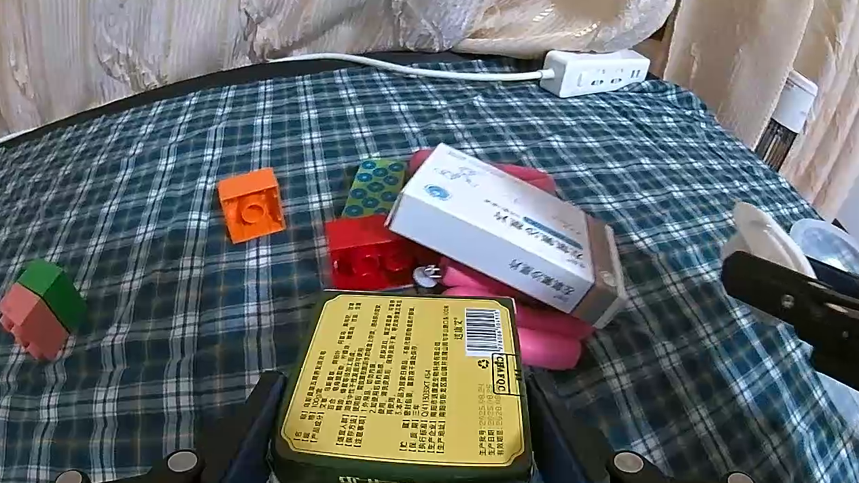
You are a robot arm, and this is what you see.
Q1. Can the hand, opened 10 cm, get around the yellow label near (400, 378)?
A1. yes

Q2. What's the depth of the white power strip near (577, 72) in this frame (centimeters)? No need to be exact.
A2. 37 cm

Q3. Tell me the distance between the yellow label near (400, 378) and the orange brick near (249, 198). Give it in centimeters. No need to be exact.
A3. 14 cm

